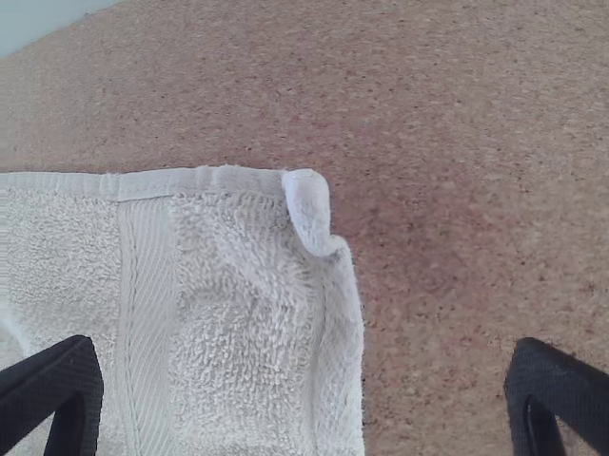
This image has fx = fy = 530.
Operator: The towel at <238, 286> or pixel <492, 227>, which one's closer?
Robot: pixel <492, 227>
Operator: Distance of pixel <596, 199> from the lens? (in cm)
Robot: approx. 11.3 cm
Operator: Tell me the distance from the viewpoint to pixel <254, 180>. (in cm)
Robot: approx. 14.8 cm
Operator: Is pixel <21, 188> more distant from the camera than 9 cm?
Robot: yes
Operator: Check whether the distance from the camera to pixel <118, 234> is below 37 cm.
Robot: yes
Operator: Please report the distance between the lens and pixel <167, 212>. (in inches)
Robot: approx. 6.4 in
